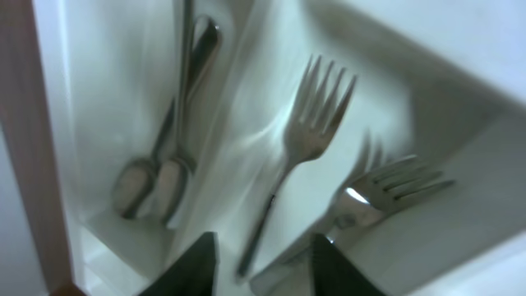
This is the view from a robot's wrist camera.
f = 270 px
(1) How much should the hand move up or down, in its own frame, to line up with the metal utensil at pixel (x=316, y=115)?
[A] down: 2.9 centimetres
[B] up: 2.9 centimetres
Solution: B
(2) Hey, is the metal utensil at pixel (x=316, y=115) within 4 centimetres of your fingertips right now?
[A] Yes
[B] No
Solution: B
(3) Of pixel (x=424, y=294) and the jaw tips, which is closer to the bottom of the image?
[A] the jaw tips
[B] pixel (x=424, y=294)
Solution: B
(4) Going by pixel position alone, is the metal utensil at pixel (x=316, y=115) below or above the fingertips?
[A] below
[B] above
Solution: B
